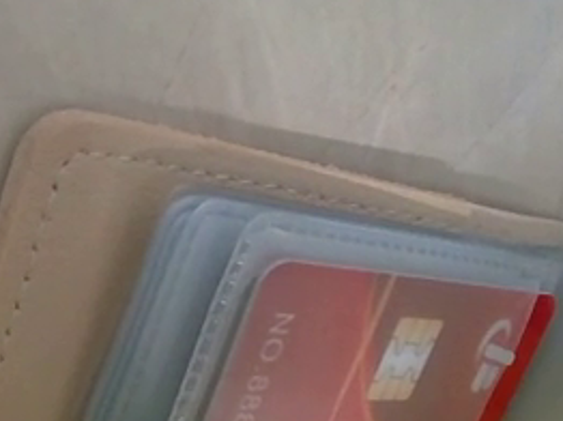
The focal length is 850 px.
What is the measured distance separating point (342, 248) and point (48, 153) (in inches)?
1.42

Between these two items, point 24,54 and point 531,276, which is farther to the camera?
point 531,276

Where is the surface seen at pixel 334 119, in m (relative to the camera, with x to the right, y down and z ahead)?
(0.005, -0.010, 0.095)

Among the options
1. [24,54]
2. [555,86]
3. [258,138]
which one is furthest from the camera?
[555,86]

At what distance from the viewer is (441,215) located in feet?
0.37

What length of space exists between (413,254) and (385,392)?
0.69 inches

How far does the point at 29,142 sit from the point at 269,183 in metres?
0.03

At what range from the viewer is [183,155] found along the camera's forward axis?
0.273 feet

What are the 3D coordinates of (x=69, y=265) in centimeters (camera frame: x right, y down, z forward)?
(-2.0, 0.5, 7.9)

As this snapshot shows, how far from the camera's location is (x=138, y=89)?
0.08m

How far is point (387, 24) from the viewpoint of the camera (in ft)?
0.31

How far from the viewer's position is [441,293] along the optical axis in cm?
10.8

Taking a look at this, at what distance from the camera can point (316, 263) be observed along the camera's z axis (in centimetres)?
9.3

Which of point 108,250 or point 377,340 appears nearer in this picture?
point 108,250

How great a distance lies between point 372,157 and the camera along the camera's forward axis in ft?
0.33

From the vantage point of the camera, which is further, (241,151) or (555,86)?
(555,86)

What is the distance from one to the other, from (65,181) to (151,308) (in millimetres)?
16

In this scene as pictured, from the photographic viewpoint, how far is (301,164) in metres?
0.09

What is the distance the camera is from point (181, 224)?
8.3 cm

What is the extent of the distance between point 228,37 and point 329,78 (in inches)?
0.57

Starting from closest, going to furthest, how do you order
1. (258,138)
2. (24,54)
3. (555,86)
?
(24,54) < (258,138) < (555,86)

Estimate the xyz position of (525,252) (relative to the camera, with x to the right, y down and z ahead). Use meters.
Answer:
(0.033, 0.006, 0.125)
